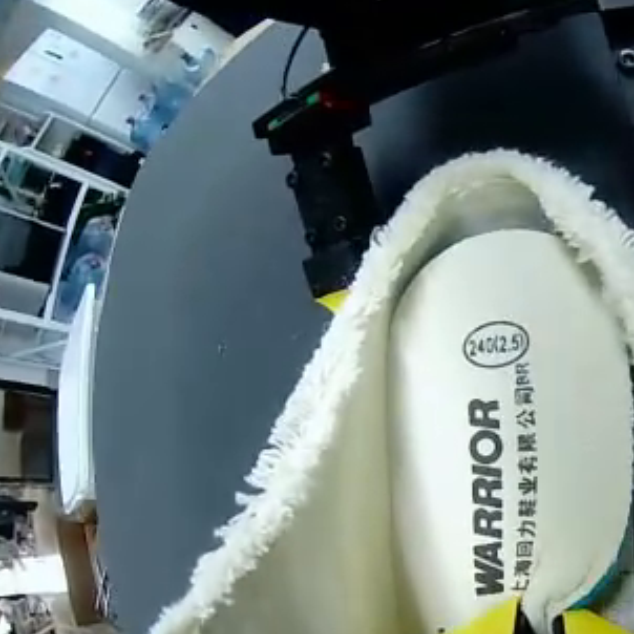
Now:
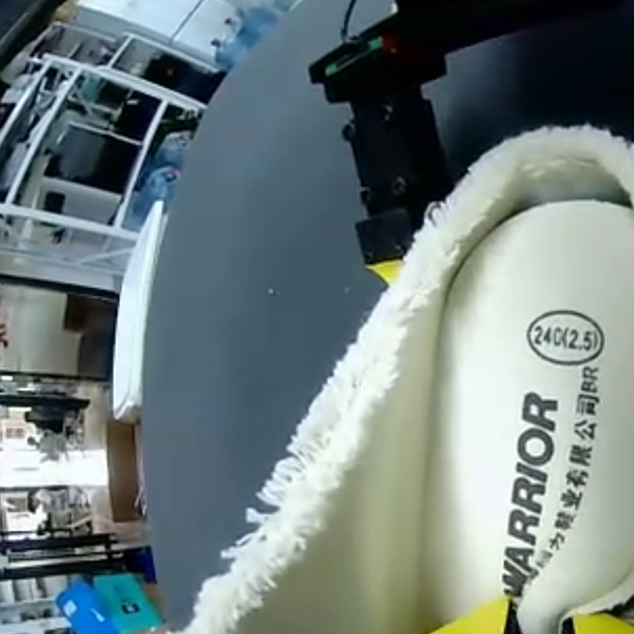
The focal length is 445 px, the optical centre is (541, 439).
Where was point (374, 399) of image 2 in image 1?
[342, 391]
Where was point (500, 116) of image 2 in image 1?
[420, 160]
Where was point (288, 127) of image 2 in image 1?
[222, 188]
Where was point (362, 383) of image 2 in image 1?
[330, 379]
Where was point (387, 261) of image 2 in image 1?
[334, 292]
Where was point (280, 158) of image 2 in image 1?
[217, 218]
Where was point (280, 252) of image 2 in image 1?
[225, 307]
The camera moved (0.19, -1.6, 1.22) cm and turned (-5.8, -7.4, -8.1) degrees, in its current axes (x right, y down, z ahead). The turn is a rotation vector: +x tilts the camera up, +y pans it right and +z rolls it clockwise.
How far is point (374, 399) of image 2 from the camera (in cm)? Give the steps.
In image 1: (342, 391)
Lens distortion: too large to triangulate
Estimated depth ≈ 7.6 cm
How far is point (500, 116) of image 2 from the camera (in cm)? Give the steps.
In image 1: (420, 160)
Lens distortion: too large to triangulate
Estimated depth ≈ 12.8 cm
